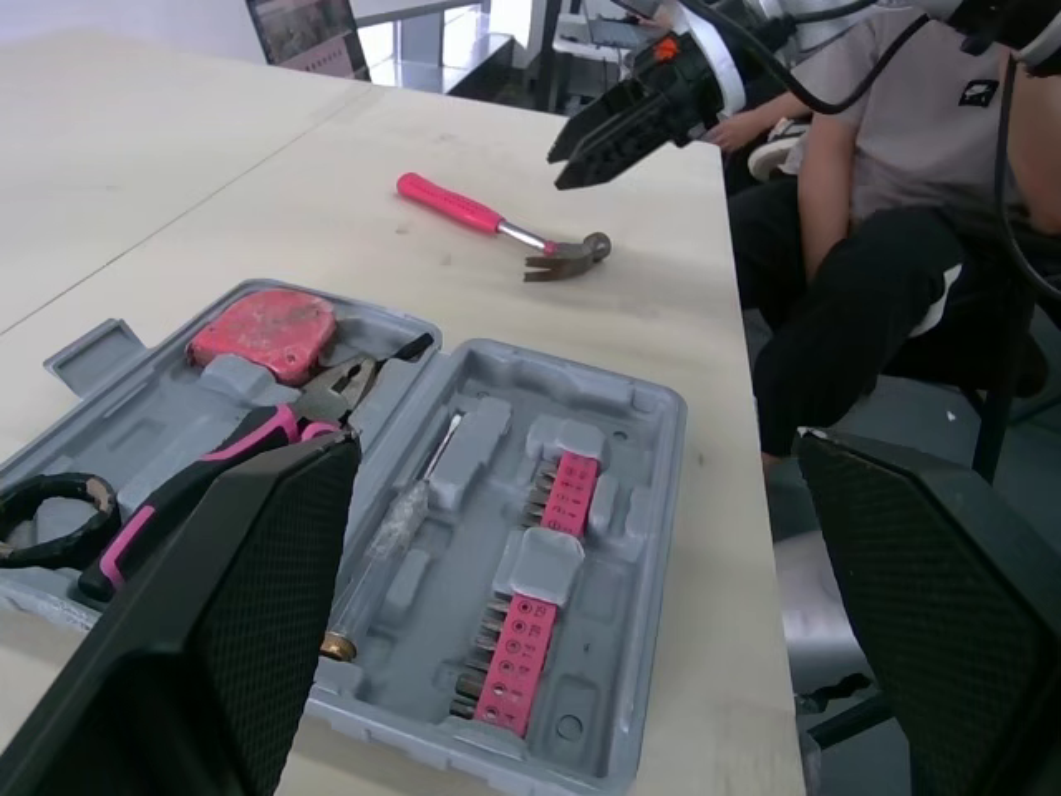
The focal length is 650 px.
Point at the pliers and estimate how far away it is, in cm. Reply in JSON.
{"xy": [322, 410], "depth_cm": 29.1}
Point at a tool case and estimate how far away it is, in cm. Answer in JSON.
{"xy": [153, 410], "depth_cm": 28.5}
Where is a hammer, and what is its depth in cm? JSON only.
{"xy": [561, 261], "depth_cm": 43.8}
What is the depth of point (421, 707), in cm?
20.4
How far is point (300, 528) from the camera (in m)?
0.078
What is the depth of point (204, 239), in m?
0.431
